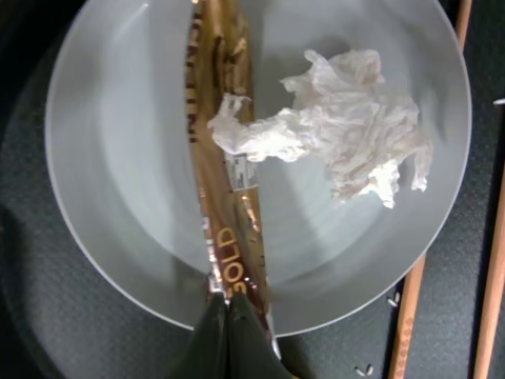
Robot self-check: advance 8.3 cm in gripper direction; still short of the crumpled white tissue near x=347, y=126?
no
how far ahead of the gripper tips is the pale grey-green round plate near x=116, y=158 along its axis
about 8.5 cm
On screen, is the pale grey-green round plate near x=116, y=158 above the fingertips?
yes
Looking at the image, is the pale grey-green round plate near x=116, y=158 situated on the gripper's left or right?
left
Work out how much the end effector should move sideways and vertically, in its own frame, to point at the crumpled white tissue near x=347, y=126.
4.5 cm to the right; 3.7 cm up
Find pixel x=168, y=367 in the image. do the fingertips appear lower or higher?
higher
